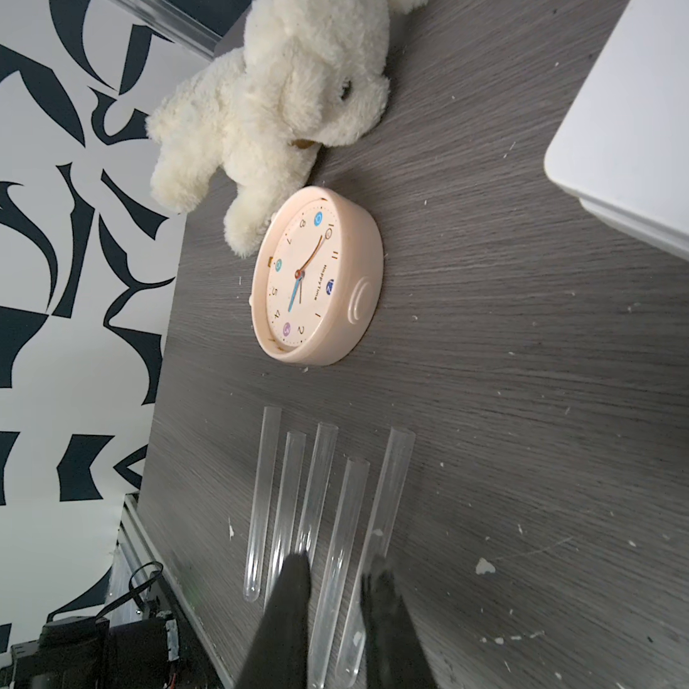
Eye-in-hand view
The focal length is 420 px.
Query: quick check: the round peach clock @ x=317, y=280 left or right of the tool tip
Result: left
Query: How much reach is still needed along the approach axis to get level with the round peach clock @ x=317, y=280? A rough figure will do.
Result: 0.22 meters
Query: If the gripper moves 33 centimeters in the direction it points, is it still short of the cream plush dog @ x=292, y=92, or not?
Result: nope
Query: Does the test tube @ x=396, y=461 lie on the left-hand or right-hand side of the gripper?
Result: right
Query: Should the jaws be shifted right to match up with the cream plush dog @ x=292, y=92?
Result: nope
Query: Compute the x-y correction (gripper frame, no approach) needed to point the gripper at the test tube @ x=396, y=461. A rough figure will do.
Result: 0.02 meters right, then 0.09 meters down
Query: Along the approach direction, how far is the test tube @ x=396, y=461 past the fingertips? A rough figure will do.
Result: 0.13 meters
